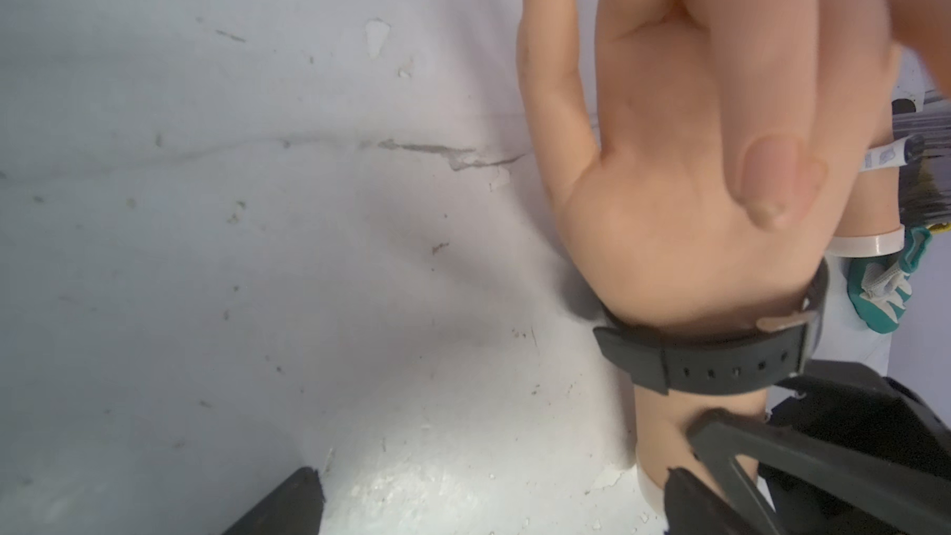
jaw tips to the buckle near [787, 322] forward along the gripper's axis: 1.1 inches
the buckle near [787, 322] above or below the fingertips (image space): above
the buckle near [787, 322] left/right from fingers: 3.5 inches to the right
